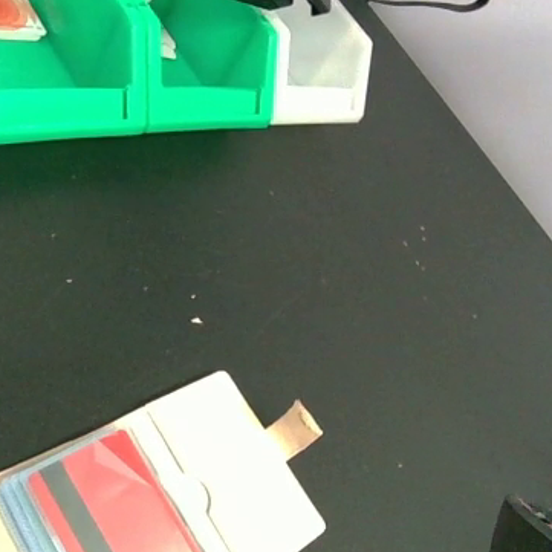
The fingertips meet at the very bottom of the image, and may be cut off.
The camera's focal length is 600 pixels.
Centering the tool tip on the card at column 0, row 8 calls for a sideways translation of 159 millimeters left.
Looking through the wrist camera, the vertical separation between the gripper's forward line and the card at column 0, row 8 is 93 millimeters up.
